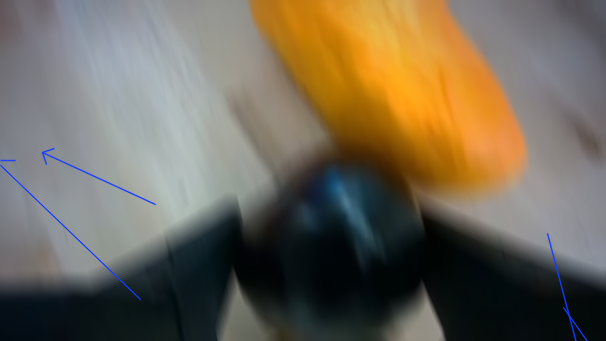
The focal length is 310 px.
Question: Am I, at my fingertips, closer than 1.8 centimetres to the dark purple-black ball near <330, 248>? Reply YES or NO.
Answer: NO.

